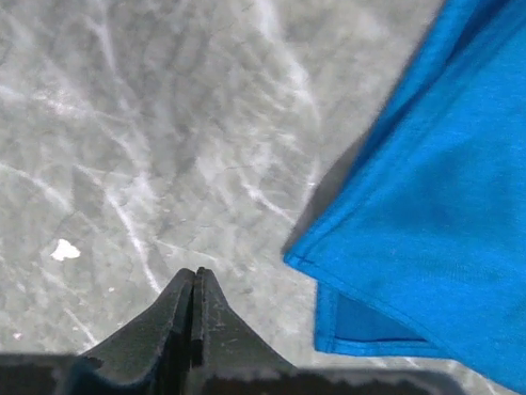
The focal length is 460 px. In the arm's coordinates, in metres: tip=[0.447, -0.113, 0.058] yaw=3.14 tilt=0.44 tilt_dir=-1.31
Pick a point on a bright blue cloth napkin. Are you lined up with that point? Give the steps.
Bright blue cloth napkin: at (483, 248)
Where the gripper would land: (213, 215)
Gap right in the picture ~ 0.108 m
Gap up in the picture ~ -0.008 m
Picture right, in the arm's axes = (cos(yaw), sin(yaw)) = (cos(3.14), sin(3.14)) = (-1.000, 0.002)
Picture up, in the arm's axes = (-sin(yaw), cos(yaw)) = (-0.002, -1.000)
Move = gap right * picture right + gap up * picture up = 0.108 * (-1.000, 0.002) + (-0.008) * (-0.002, -1.000) = (-0.108, 0.008) m
Goal = tip + move = (0.447, -0.113) + (-0.108, 0.008) = (0.339, -0.105) m
Distance to move = sqrt((-0.108)**2 + 0.008**2) = 0.108 m
Lined up (within 0.02 m)? 0.108 >= 0.02, so no
